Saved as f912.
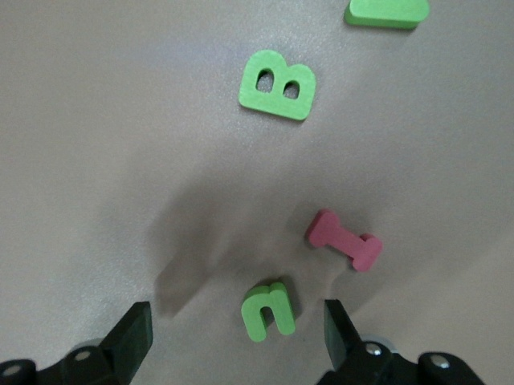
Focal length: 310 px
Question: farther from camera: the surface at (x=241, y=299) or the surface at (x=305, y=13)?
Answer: The more distant is the surface at (x=241, y=299).

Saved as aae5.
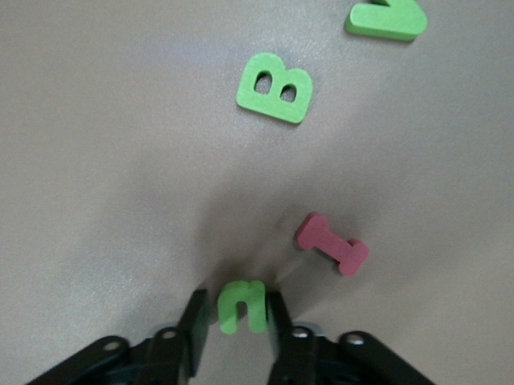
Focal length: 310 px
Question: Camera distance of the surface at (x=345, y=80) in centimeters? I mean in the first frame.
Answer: The camera is 13.6 cm from the surface at (x=345, y=80).

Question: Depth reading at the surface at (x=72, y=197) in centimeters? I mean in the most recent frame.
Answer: I'd say 15.0 cm.

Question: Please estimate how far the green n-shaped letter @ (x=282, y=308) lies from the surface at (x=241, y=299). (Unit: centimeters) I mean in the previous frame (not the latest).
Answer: 2.2 cm

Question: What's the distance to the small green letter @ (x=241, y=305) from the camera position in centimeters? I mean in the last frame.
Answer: Maybe 15.6 cm.

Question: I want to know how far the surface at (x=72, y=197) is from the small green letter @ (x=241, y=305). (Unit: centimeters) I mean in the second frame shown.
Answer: ~9.9 cm

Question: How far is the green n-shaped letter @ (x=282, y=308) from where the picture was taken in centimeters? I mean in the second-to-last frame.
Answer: I'd estimate 14.5 cm.

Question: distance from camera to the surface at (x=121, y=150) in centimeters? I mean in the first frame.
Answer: Depth: 14.3 cm.

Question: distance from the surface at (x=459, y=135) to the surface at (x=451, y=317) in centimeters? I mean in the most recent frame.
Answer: ~9.0 cm

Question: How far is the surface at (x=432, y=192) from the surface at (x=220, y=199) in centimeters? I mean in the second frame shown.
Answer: ~10.0 cm

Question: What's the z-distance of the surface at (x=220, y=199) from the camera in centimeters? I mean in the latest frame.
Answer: It's roughly 14.8 cm from the lens.

